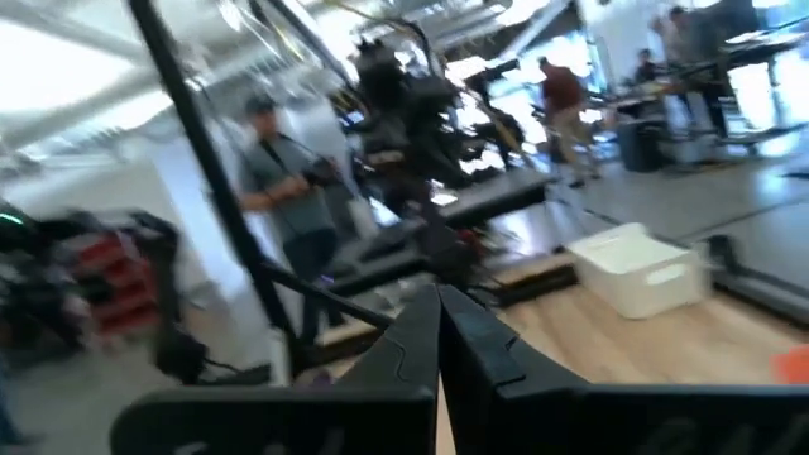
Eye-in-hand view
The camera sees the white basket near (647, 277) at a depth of 58.2 centimeters.
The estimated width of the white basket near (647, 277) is 18.3 centimeters.
